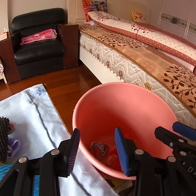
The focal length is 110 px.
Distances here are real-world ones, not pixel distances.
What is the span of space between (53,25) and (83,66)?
30.11 inches

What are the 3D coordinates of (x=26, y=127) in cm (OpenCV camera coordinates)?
(-15.3, 6.1, 19.9)

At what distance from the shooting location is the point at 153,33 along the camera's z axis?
63.9 centimetres

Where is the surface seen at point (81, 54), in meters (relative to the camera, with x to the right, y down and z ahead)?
(-0.194, -0.510, 1.235)

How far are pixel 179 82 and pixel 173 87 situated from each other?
4.2cm

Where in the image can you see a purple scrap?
(14, 145)

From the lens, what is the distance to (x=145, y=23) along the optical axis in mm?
1582

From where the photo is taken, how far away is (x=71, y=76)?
1.217m

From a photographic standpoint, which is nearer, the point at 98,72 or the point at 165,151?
the point at 165,151

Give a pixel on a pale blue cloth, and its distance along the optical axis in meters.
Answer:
(27, 113), 0.217 meters

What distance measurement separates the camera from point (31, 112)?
0.219 metres

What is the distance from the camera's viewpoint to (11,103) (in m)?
0.225

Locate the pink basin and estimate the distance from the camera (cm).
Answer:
[142,98], 28.7 cm

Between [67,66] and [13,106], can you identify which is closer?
[13,106]

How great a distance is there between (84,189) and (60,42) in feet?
4.184

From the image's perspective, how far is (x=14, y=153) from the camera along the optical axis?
146 millimetres

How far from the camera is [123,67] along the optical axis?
66.5cm

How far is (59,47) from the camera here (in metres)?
1.079

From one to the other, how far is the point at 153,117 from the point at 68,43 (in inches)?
45.24

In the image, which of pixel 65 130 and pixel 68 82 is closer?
pixel 65 130
